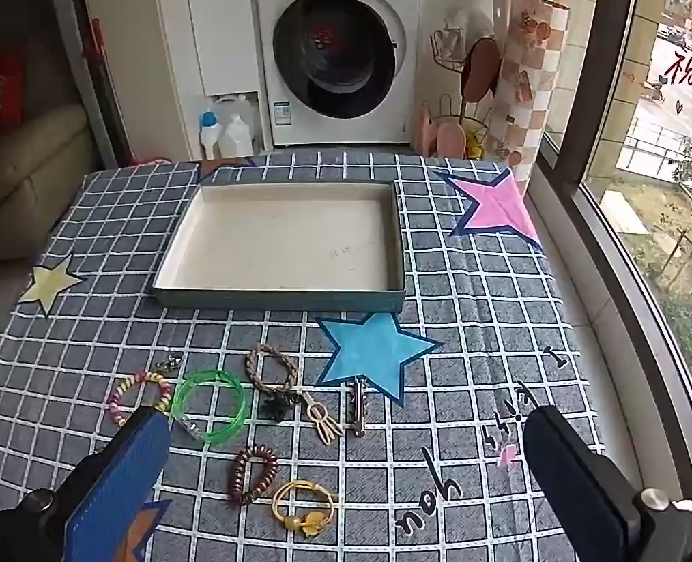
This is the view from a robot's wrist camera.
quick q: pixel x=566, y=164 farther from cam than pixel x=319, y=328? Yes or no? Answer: Yes.
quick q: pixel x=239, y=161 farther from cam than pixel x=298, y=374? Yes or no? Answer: Yes.
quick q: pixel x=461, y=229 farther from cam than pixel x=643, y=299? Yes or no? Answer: No.
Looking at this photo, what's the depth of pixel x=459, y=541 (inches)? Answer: 11.6
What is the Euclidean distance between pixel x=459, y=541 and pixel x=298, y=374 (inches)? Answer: 8.8
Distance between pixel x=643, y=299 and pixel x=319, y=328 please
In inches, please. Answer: 38.0
